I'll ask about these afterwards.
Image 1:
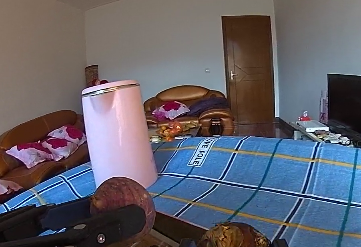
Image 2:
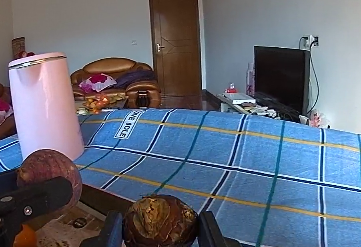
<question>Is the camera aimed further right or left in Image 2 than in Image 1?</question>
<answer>Right.</answer>
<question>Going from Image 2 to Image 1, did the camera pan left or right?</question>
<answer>Left.</answer>
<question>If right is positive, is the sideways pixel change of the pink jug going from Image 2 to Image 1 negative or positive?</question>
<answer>Positive.</answer>
